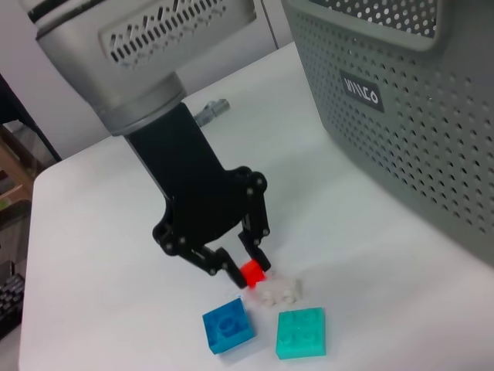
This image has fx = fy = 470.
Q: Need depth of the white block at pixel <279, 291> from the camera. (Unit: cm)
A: 35.3
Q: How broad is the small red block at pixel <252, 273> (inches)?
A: 0.6
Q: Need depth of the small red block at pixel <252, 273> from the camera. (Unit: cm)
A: 36.2
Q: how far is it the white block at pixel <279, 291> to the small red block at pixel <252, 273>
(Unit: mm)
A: 25
